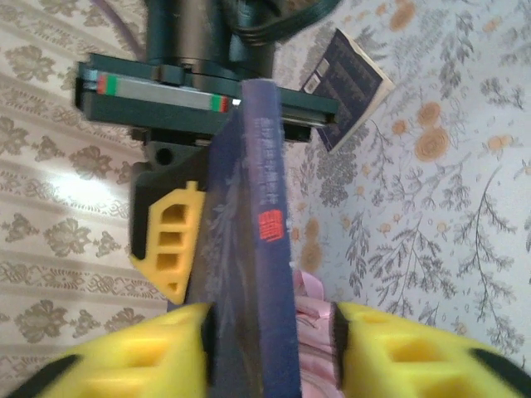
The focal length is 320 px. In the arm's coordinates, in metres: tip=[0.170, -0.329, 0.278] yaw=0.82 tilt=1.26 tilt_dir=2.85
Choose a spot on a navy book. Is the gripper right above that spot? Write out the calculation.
Navy book: pixel (241, 271)
Spot straight below the gripper: (274, 317)
Gap right in the image ≈ 0.012 m (as if seen from straight overhead; perspective puts the point's pixel left of the landing spot)
Gap up in the image ≈ 0.007 m
Image right, in the arm's axes = (cos(yaw), sin(yaw)) = (cos(0.82), sin(0.82)) = (0.682, 0.731)
Image up, in the arm's axes = (-sin(yaw), cos(yaw)) = (-0.731, 0.682)
Move = gap right · image right + gap up · image up = 0.012 · (0.682, 0.731) + 0.007 · (-0.731, 0.682) = (0.003, 0.014) m
Target = tip + move = (0.170, -0.329) + (0.003, 0.014) = (0.173, -0.315) m
Length of the move = √(0.003² + 0.014²) = 0.014 m
Lined up (within 0.02 m)? 0.014 < 0.02, so yes
